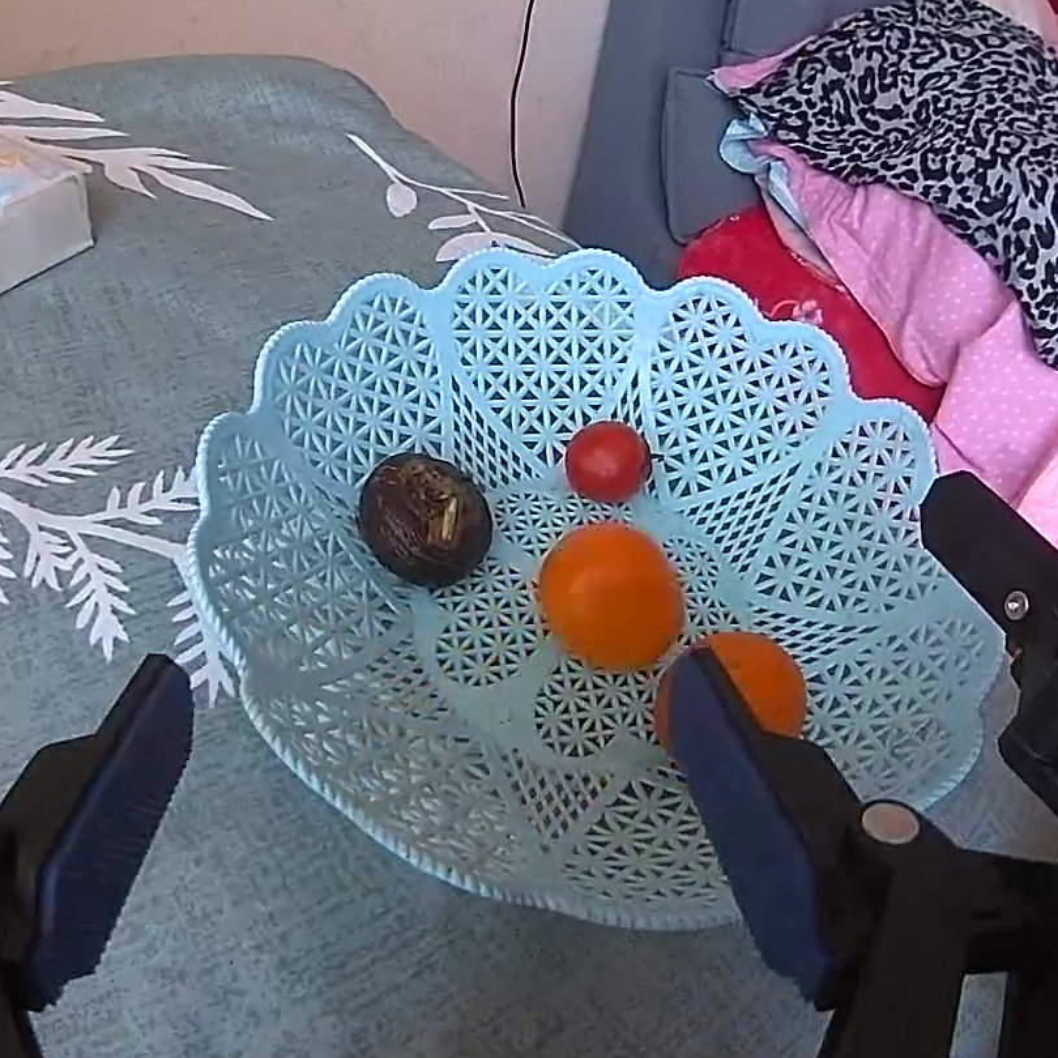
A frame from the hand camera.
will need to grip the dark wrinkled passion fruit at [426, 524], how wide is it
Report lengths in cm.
About 4.0 centimeters
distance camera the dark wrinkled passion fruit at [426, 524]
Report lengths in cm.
About 22.0 centimeters
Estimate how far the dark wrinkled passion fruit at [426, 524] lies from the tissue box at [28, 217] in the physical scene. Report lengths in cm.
About 22.4 centimeters
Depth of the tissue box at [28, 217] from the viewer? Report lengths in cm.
About 30.3 centimeters
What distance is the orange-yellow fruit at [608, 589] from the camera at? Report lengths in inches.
About 8.0 inches
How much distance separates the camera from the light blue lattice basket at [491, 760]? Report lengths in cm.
About 19.6 centimeters
